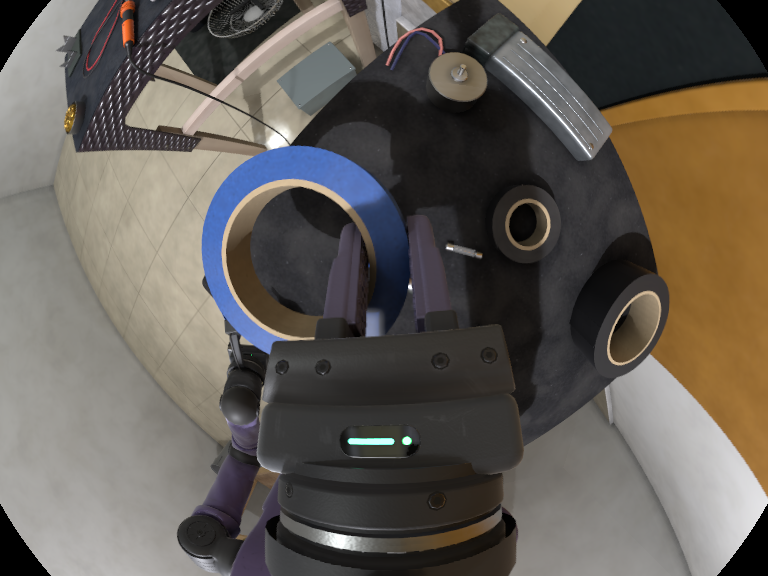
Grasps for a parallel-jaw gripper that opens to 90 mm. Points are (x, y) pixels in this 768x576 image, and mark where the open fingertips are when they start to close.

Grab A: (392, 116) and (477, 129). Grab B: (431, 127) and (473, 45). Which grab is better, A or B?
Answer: B

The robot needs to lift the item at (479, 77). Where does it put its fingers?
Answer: [[415, 67], [493, 102]]

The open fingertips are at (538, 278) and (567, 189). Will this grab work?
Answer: No

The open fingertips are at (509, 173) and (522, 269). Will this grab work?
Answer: Yes

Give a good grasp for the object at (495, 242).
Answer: [[506, 269], [532, 174]]

